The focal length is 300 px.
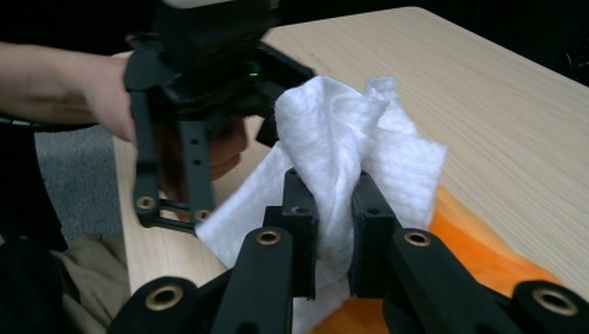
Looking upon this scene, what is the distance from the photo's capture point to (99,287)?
0.962 feet

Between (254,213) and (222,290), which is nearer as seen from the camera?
(222,290)

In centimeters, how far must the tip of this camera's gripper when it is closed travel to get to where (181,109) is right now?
7.5

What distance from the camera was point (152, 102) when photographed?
0.14m

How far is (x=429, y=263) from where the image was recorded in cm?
5.9

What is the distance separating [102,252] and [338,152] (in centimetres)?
35.2

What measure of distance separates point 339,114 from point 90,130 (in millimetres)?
1506

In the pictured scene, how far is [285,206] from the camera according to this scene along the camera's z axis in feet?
0.25

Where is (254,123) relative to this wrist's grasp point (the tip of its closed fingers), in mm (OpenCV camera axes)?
(-53, -56, 232)

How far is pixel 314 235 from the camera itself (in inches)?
2.94

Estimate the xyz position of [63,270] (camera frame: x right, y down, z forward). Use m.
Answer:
(-0.236, 0.106, 0.306)

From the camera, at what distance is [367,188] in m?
0.09

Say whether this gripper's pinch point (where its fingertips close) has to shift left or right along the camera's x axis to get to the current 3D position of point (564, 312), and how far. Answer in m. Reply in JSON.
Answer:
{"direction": "right", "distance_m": 0.036}

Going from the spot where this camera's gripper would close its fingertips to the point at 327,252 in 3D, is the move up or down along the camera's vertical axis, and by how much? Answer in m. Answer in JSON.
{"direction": "down", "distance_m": 0.018}

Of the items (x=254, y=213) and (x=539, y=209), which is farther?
(x=539, y=209)

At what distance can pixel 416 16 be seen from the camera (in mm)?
600

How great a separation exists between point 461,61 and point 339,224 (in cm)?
48.9

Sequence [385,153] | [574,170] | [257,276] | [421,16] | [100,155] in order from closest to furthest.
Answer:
[257,276]
[385,153]
[574,170]
[421,16]
[100,155]

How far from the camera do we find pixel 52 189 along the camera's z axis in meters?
1.07

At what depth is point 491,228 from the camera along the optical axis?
0.25m

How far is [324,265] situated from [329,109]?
0.05 meters

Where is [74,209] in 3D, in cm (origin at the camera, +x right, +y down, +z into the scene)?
(-74.9, 14.5, 102.2)

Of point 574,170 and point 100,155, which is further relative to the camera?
point 100,155

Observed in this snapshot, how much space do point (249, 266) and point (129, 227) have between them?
0.736 feet

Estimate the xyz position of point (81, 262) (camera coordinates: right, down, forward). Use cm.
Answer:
(-23.3, 10.5, 32.8)

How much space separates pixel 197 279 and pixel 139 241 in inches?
2.35

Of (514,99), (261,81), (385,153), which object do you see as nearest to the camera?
(385,153)
